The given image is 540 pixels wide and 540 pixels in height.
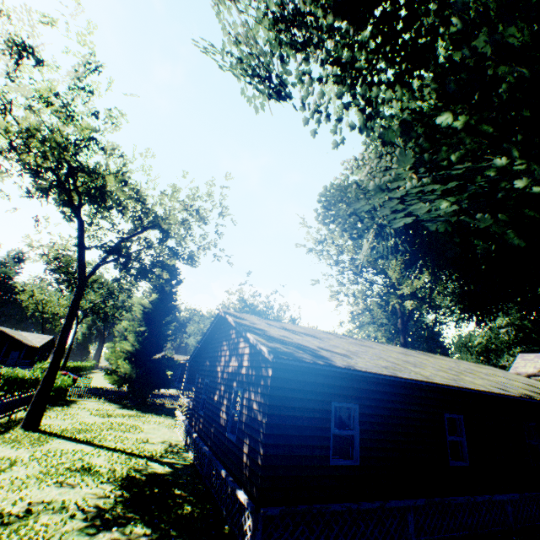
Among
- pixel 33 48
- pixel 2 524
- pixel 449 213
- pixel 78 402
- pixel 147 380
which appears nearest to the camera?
pixel 2 524

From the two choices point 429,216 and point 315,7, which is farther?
point 315,7

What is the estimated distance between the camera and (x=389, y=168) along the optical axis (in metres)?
13.6

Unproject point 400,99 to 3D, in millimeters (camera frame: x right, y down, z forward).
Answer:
(3517, -4587, 7285)

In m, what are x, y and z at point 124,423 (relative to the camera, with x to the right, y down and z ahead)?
(-9.85, 10.42, 18.27)

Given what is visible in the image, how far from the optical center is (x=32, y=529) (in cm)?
634

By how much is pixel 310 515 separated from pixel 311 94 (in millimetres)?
14316

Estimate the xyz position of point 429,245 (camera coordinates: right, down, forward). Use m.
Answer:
(7.96, -1.25, 13.52)

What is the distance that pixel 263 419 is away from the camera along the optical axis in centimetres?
729

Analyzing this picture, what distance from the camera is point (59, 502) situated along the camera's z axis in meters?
7.70

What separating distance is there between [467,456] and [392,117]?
1244 cm

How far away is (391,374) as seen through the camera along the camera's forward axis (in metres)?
7.77

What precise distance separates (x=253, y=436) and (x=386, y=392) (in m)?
4.63

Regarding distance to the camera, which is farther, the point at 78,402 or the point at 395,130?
the point at 78,402

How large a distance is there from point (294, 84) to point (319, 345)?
30.6ft

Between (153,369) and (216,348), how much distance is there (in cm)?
1686

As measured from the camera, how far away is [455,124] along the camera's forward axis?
559 centimetres

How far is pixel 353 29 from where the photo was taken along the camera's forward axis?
809 centimetres

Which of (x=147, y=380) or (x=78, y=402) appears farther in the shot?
(x=147, y=380)

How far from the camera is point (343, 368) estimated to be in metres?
7.12

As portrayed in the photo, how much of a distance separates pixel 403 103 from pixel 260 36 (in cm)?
570

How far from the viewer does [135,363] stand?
2806 cm

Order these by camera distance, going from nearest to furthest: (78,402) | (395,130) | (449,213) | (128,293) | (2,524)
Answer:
(2,524) < (449,213) < (395,130) < (78,402) < (128,293)
